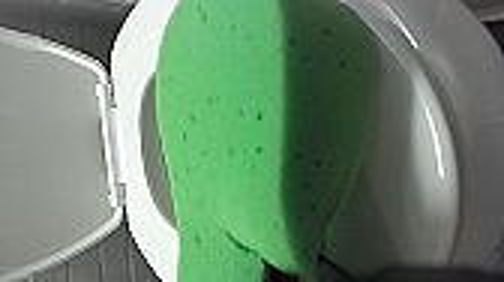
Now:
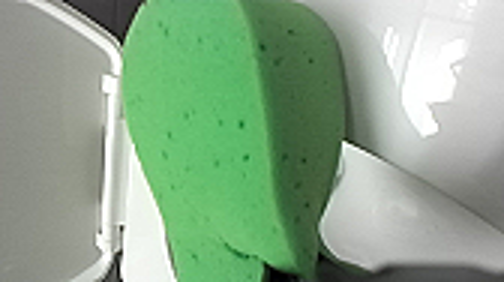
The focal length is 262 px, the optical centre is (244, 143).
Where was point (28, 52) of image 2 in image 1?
[50, 78]
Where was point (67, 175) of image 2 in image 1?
[82, 152]
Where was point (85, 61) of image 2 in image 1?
[82, 78]
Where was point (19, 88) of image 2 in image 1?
[47, 99]
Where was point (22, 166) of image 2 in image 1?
[54, 147]
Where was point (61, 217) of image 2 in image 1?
[82, 182]
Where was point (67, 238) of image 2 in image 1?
[88, 197]
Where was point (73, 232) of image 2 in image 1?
[91, 193]
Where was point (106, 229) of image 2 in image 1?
[112, 188]
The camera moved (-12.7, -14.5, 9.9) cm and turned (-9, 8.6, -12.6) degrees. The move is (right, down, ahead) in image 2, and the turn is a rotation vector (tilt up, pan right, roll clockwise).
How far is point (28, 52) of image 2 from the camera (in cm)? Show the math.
In image 1: (50, 78)
Lens distortion: small
Without the rotation = (50, 78) rotated by (9, -8.6, 12.6) degrees = (-8, -36)
Parallax in y = -36 - 52 = -88 px
Pixels from centre = -36 - 143 = -179 px
Depth = (focal length * move down - pixels from centre * move ahead) / parallax = (262 * (-14.5) - (-179) * 9.9) / (-88) = (-3799 - (-1772.1)) / (-88) = -2026.9 / (-88) = 23.0 cm
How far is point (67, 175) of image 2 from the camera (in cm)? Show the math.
In image 1: (82, 152)
Lens distortion: small
Without the rotation = (82, 152) rotated by (9, -8.6, 12.6) degrees = (25, 64)
Parallax in y = 64 - 175 = -111 px
Pixels from centre = 64 - 143 = -79 px
Depth = (focal length * move down - pixels from centre * move ahead) / parallax = (262 * (-14.5) - (-79) * 9.9) / (-111) = (-3799 - (-782.1)) / (-111) = -3016.9 / (-111) = 27.2 cm
